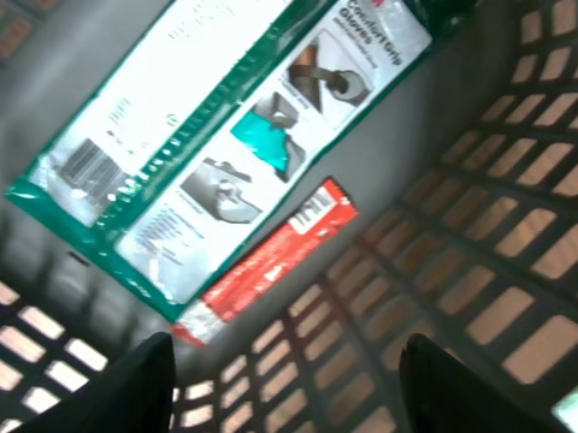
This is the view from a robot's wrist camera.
**Is the red packet's width under 2 in? Answer yes or no.**
yes

**What's nearer the camera in this picture, the grey basket or the red packet?**
the grey basket

**What's the biggest dimension of the red packet (inches)?**
6.1 in

**What depth does the camera see the green-and-white glove package at (inches)?**
9.7 in

